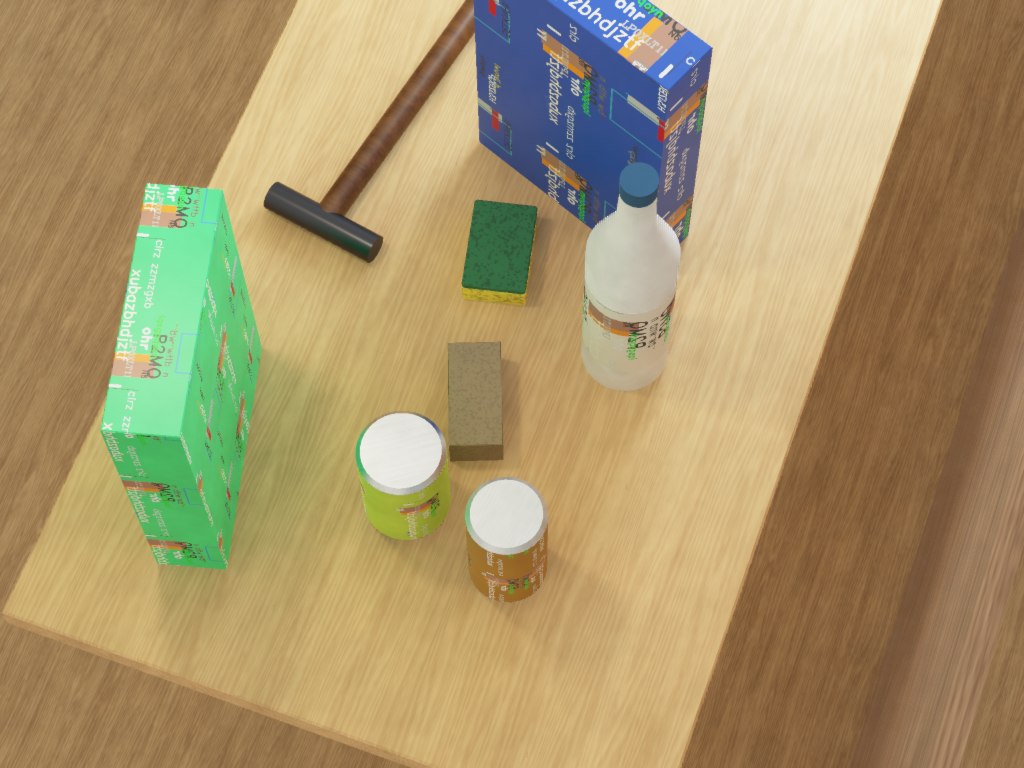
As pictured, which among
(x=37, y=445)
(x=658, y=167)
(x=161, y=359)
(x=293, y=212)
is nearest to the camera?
(x=161, y=359)

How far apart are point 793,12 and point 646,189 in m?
0.497

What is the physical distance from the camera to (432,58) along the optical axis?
2.086m

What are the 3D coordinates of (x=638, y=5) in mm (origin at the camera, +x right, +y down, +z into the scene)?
(99, -296, 1774)

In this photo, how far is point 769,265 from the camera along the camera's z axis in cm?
202.2

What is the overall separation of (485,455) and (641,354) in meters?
0.159

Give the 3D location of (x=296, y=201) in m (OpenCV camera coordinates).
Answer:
(-0.192, -0.163, 2.023)

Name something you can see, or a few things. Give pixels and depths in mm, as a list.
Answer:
- box (183, 377): 1671 mm
- sponge (499, 252): 1997 mm

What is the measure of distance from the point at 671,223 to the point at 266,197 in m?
0.364

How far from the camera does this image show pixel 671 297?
1.850m

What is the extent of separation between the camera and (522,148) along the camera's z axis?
6.621 feet

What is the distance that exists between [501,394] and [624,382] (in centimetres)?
10.9

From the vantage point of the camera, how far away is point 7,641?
9.083 ft

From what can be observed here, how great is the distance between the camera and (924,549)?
2619 millimetres

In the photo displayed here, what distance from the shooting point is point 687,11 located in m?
2.136

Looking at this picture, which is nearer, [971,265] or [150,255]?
[150,255]

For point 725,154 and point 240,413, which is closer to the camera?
point 240,413

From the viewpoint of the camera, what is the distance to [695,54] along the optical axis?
5.758 ft
